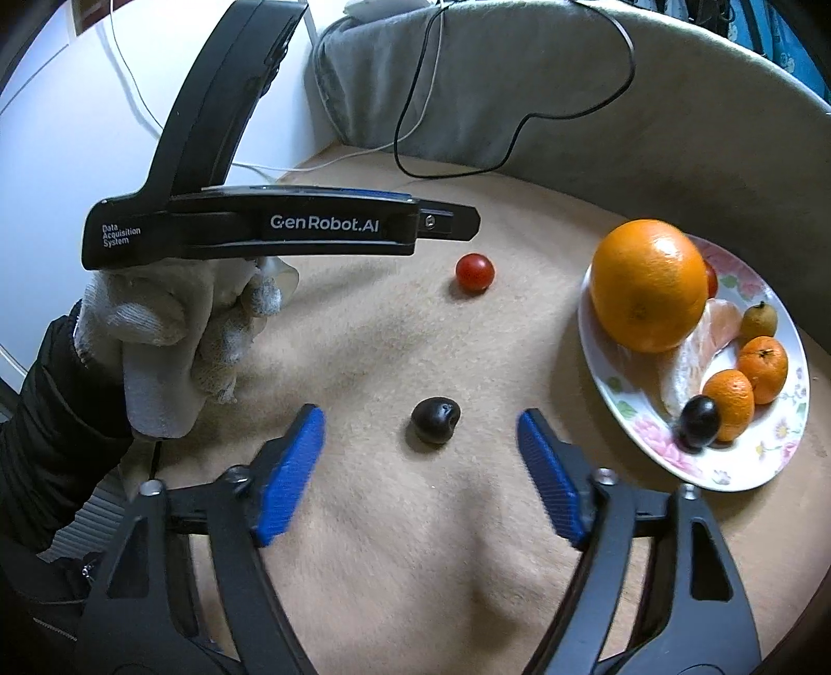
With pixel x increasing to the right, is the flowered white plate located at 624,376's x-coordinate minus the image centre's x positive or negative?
Positive.
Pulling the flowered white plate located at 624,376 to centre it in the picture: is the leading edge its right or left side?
Left.
